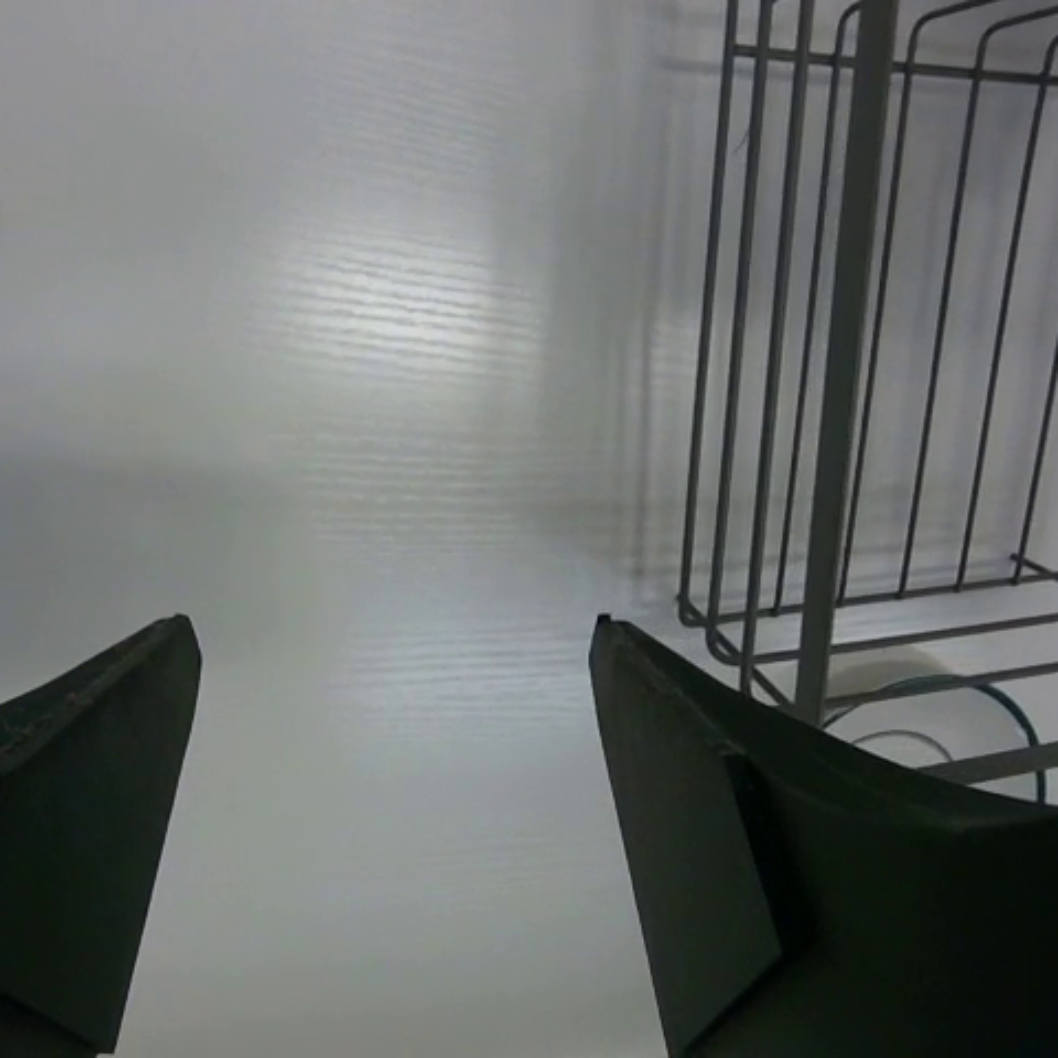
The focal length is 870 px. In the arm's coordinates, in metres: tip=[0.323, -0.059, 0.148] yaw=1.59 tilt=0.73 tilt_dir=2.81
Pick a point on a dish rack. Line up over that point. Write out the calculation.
Dish rack: pixel (909, 424)
Going straight down, the gripper lands at: (279, 507)
Offset right in the image ~ 0.248 m
Offset up in the image ~ 0.022 m
Image right, in the arm's axes = (cos(yaw), sin(yaw)) = (cos(1.59), sin(1.59)) = (-0.019, 1.000)
Image up, in the arm's axes = (-sin(yaw), cos(yaw)) = (-1.000, -0.019)
Move = offset right * image right + offset up * image up = 0.248 * (-0.019, 1.000) + 0.022 * (-1.000, -0.019) = (-0.027, 0.248) m
New position = tip + move = (0.323, -0.059) + (-0.027, 0.248) = (0.296, 0.189) m
Length of the move = sqrt((-0.027)**2 + 0.248**2) = 0.249 m
Already lined up (within 0.02 m)? 0.249 >= 0.02, so no
